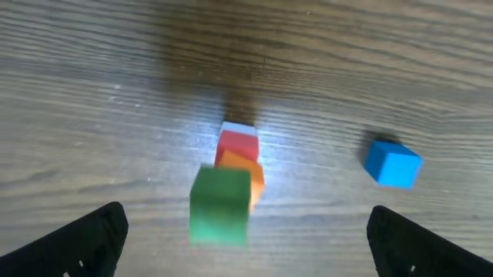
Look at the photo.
A person facing toward the camera: which side of the blue cube near 393,165 is the orange cube near 232,161 on for them, right or left?
right
Moving at the same steady speed straight from the camera, which could the gripper reach first, the blue cube near 393,165 or the gripped green cube near 219,193?
the gripped green cube
Which way in the image should the blue cube near 393,165 be dragged so it ends up nearer the gripped green cube near 219,193, left or right?
left
